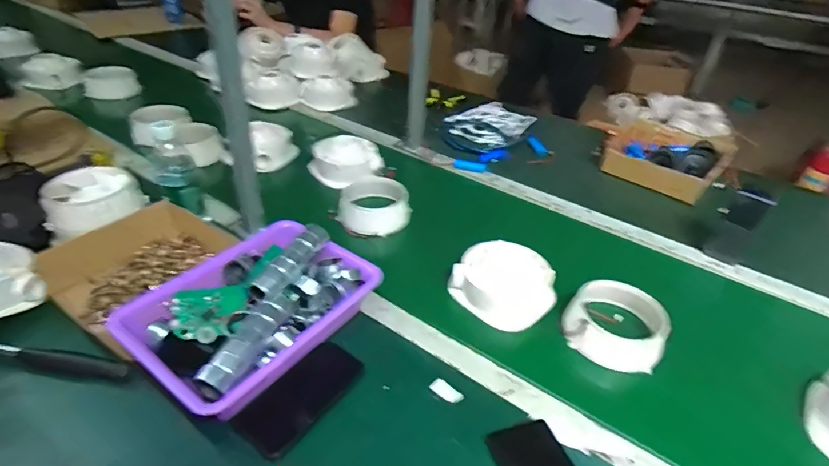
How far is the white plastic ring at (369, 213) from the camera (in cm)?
86.2
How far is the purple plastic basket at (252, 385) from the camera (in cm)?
58.0
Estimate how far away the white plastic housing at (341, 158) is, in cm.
90.8
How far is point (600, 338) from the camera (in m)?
0.593
